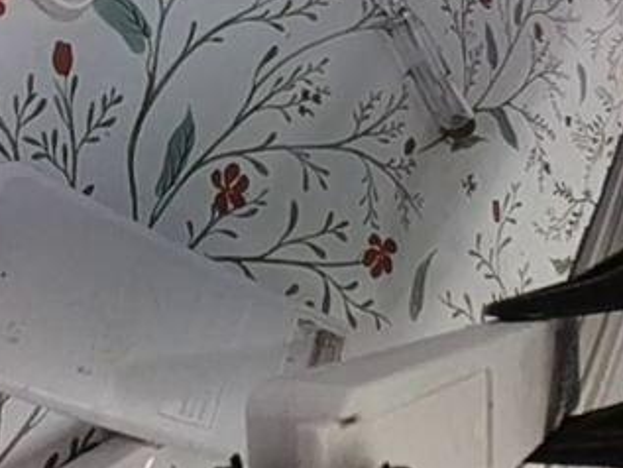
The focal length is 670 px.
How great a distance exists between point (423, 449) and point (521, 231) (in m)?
0.237

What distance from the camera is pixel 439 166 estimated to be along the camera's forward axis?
11.19 inches

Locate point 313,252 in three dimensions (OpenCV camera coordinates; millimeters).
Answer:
(1, 6, 234)

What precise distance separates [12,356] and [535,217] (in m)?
0.275

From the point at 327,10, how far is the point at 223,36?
0.051m

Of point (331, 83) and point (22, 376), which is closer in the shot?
point (22, 376)

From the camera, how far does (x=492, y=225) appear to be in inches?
12.28

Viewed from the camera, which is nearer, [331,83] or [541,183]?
[331,83]

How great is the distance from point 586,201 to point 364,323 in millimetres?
210

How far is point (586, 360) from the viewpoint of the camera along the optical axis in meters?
0.386

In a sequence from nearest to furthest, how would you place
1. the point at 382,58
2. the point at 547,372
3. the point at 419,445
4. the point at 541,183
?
the point at 419,445 < the point at 547,372 < the point at 382,58 < the point at 541,183

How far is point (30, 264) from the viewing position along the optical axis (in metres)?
0.149

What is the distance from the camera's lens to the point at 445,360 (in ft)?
0.405

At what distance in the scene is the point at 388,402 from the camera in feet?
0.343

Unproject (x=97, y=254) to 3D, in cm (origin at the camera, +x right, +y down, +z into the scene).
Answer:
(-5.3, 0.6, 16.1)

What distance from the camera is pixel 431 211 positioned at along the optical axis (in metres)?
0.280

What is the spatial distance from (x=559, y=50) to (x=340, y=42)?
191mm

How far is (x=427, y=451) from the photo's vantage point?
0.116 metres

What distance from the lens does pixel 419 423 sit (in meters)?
0.114

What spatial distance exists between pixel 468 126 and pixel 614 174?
0.203 metres

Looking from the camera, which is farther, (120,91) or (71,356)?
(120,91)

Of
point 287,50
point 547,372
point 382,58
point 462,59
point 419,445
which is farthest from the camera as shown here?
point 462,59

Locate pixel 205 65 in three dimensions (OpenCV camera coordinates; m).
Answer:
(-0.034, -0.053, 0.205)
